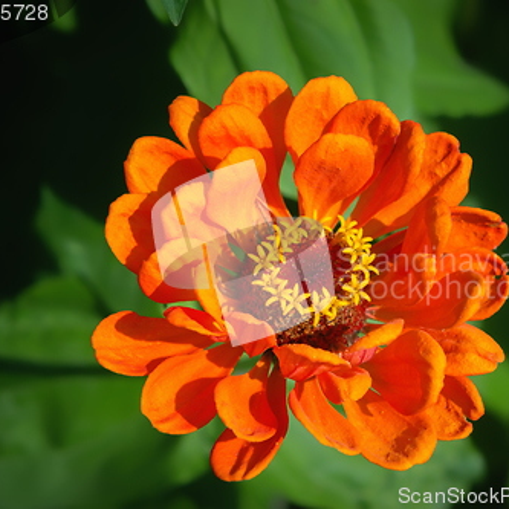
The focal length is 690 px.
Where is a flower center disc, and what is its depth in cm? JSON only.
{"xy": [304, 300], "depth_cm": 11.0}
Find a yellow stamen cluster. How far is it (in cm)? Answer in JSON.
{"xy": [323, 295], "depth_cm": 11.1}
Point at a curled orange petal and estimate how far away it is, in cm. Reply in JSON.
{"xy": [141, 343], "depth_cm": 9.6}
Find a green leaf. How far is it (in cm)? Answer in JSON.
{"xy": [89, 256], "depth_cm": 12.3}
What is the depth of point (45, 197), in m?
0.12
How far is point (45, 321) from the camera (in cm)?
12.4
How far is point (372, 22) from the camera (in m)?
0.13
